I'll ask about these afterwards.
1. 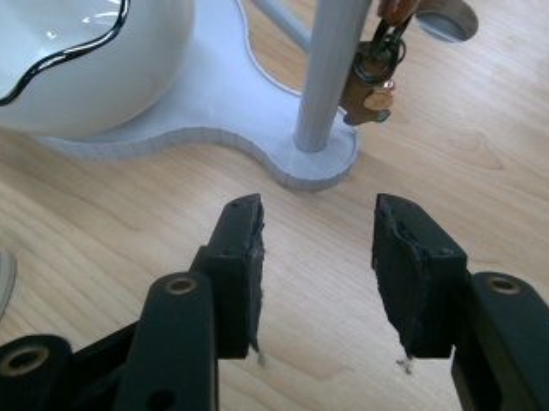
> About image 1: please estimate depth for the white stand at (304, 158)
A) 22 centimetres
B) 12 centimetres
A
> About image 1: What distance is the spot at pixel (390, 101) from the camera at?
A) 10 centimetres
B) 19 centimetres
B
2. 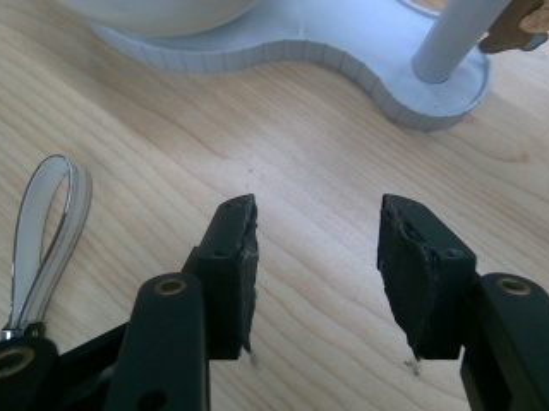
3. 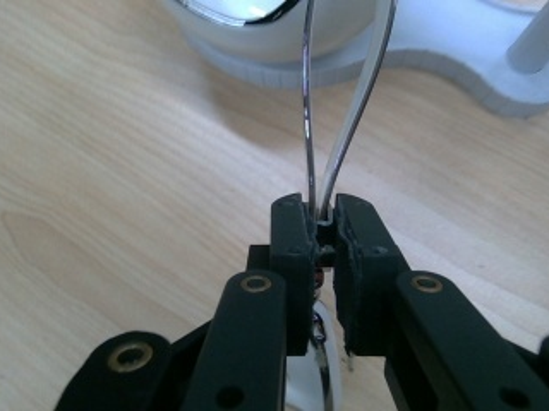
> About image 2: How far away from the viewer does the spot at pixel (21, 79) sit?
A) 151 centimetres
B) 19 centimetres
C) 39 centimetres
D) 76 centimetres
B
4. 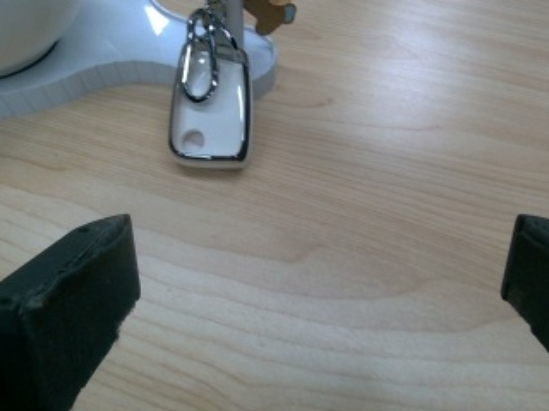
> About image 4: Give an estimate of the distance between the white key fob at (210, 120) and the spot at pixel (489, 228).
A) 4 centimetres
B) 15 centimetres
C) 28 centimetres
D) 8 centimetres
B
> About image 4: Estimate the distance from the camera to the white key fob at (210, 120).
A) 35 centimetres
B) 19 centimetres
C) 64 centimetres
B
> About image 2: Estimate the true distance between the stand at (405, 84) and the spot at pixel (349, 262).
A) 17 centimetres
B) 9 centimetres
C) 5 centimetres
B
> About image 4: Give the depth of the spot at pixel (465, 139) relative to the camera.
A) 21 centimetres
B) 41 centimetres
A
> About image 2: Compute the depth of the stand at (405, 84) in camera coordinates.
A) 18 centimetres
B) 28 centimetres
A
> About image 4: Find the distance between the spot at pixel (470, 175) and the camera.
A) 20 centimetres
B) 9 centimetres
A
